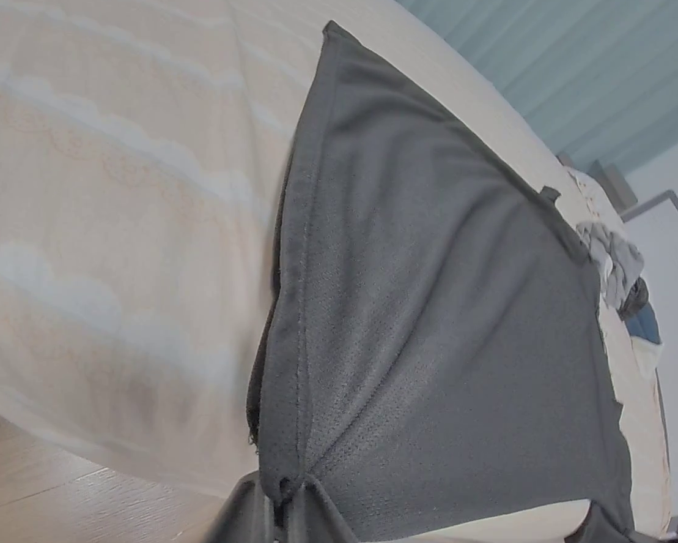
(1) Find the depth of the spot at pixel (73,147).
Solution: 103 millimetres
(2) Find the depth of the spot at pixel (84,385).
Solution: 87 millimetres
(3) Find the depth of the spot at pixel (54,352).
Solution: 81 millimetres
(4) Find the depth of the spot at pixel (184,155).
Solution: 135 millimetres
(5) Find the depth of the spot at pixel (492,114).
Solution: 690 millimetres
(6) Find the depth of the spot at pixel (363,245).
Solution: 176 millimetres
